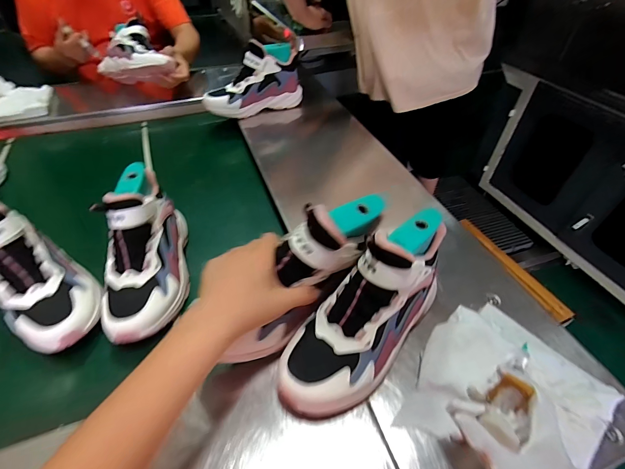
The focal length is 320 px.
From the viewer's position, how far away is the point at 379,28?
2.476ft

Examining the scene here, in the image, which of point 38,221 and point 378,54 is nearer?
point 378,54

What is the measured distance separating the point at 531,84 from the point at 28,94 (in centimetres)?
179.5

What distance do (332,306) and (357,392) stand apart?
92mm

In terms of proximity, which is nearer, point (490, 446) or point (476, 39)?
point (490, 446)

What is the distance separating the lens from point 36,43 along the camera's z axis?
1.04m

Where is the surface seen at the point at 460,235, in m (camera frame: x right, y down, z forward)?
(0.248, 0.001, 0.541)

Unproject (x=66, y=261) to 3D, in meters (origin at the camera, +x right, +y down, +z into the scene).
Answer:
(-0.377, 0.042, 0.493)

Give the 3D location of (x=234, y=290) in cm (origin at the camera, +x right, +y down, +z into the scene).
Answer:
(-7.6, 5.5, 31.3)

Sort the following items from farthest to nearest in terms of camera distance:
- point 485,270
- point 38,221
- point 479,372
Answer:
point 38,221, point 485,270, point 479,372

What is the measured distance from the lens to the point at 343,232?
333mm

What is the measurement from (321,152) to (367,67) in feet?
1.92

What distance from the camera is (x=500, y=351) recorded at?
373mm

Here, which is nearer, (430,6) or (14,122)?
(430,6)

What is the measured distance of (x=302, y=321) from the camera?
385mm

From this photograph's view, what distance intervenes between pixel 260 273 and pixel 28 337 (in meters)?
0.32

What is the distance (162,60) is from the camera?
83.4 centimetres

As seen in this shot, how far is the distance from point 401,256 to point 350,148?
71.3 centimetres

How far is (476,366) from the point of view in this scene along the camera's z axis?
0.37 meters

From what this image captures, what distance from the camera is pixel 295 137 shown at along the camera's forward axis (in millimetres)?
940

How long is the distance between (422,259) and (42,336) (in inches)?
18.80

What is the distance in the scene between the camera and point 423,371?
0.39 m

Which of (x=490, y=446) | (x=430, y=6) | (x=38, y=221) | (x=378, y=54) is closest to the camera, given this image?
(x=490, y=446)
